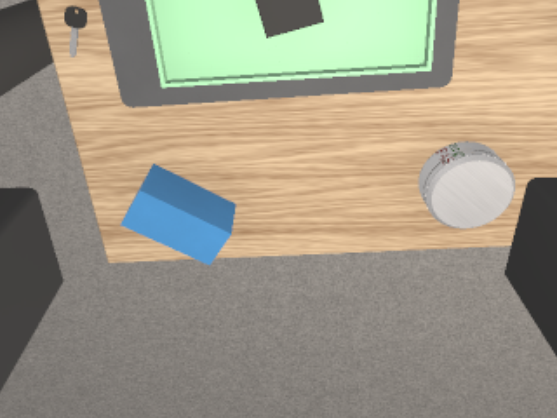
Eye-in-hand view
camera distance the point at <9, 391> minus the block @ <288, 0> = 186 centimetres
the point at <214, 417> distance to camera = 229 centimetres
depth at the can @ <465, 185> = 43 centimetres
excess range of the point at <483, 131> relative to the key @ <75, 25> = 7 centimetres
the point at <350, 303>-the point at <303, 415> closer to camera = The point at <350, 303>
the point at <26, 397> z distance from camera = 221 centimetres
